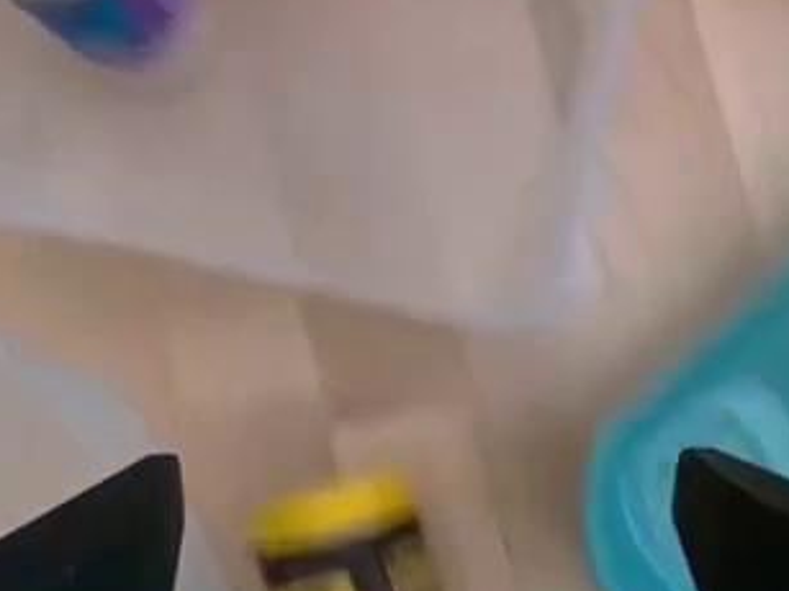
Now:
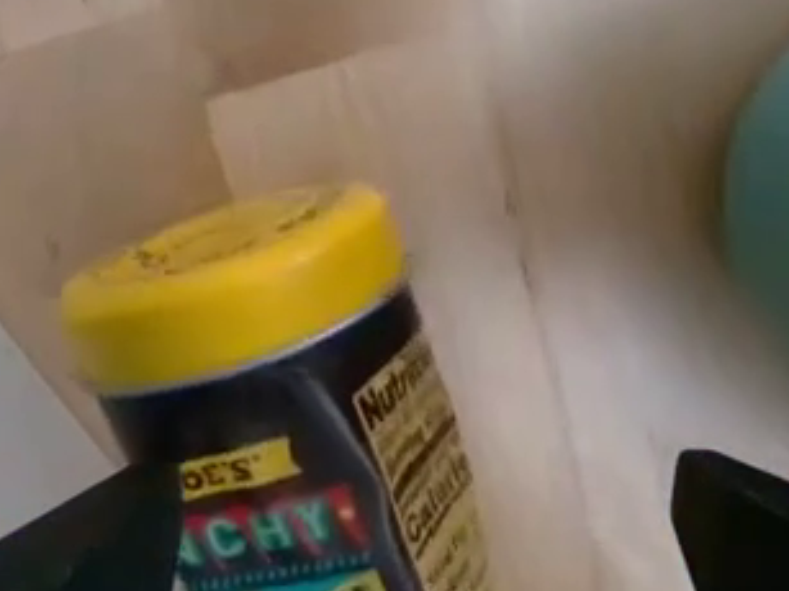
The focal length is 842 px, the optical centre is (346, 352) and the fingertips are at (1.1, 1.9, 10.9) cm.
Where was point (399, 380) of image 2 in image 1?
[409, 556]
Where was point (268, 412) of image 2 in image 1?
[340, 562]
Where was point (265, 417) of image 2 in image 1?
[339, 564]
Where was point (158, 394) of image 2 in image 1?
[290, 549]
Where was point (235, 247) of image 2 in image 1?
[333, 485]
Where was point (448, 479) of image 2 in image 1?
out of view
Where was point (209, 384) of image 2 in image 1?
[314, 544]
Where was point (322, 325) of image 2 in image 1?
[372, 526]
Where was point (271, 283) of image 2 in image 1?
[347, 499]
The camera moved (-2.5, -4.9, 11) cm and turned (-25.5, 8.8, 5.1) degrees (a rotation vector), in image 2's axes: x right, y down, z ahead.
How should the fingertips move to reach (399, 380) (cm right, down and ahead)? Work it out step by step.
Match in image 1: (409, 556)
Lens distortion: small
Corrected for the turn = (409, 556) rotated by (25.5, -8.8, -5.1) degrees = (278, 174)
Disparity in y = 174 - 380 = -206 px
Pixels from centre = 174 - 352 = -178 px
Depth = (focal length * move down - pixels from centre * move ahead) / disparity = (842 * (-4.9) - (-178) * 11) / (-206) = (-4125.8 - (-1958)) / (-206) = -2167.8 / (-206) = 10.5 cm
Right of the camera = (x - centre x) * depth / focal length = (399 - 346) * 10.5 / 842 = 0.7 cm
Down from the camera = (y - centre y) * depth / focal length = (380 - 352) * 10.5 / 842 = 0.3 cm
Offset = (right, down, depth) - fingertips = (0.7, 0.3, 10.5) - (1.1, 1.9, 10.9) = (-0.4, -1.6, -0.4) cm
Between the fingers? maybe
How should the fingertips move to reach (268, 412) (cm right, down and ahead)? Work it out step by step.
Match in image 1: (340, 562)
Lens distortion: small
Corrected for the turn = (340, 562) rotated by (25.5, -8.8, -5.1) degrees = (210, 186)
Disparity in y = 186 - 412 = -226 px
Pixels from centre = 186 - 352 = -166 px
Depth = (focal length * move down - pixels from centre * move ahead) / disparity = (842 * (-4.9) - (-166) * 11) / (-226) = (-4125.8 - (-1826)) / (-226) = -2299.8 / (-226) = 10.2 cm
Right of the camera = (x - centre x) * depth / focal length = (268 - 346) * 10.2 / 842 = -0.9 cm
Down from the camera = (y - centre y) * depth / focal length = (412 - 352) * 10.2 / 842 = 0.7 cm
Offset = (right, down, depth) - fingertips = (-0.9, 0.7, 10.2) - (1.1, 1.9, 10.9) = (-2.0, -1.2, -0.7) cm
Between the fingers? maybe
